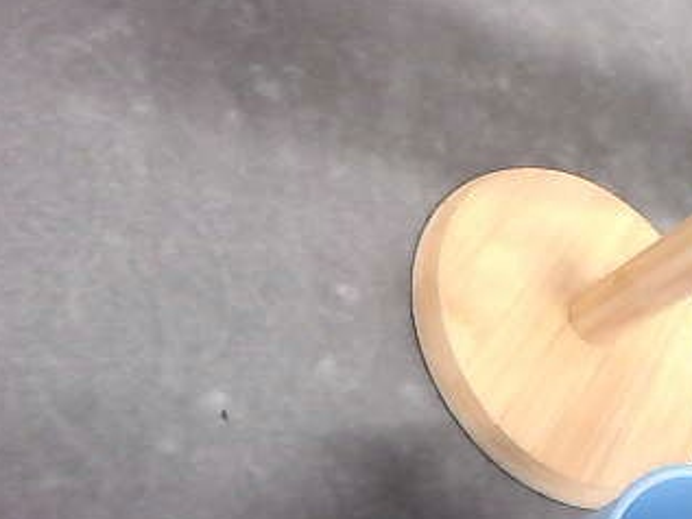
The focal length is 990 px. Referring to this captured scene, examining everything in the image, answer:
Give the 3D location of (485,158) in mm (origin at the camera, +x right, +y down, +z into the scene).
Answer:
(61, -45, 438)

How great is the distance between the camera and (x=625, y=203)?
0.446 m

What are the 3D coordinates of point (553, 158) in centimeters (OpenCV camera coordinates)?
(9.6, -4.8, 45.8)

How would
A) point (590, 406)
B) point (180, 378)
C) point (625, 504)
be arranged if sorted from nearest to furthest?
point (625, 504), point (180, 378), point (590, 406)

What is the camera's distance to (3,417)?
30.2cm

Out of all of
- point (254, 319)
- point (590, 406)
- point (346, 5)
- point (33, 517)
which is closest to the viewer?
point (33, 517)

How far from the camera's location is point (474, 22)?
47.6 cm

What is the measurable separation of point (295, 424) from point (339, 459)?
0.063 ft

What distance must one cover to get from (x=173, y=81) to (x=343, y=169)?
70 millimetres

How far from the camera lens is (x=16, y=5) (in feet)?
1.220

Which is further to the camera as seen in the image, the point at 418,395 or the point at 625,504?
the point at 418,395

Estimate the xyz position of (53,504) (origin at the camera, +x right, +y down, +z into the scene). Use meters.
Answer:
(-0.082, 0.070, 0.296)

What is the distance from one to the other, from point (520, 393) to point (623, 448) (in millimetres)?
51

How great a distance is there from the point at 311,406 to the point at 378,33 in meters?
0.182

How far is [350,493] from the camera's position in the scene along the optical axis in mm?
335

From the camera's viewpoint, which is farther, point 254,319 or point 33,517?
point 254,319

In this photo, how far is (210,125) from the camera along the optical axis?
0.383 meters

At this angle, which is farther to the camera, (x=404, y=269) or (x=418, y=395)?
(x=404, y=269)

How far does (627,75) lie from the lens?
51.2 centimetres

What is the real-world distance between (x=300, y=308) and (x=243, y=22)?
0.125 metres

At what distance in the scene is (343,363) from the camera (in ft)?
1.176

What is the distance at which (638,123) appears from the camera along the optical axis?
1.636 ft

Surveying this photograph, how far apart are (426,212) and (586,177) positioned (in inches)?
3.83
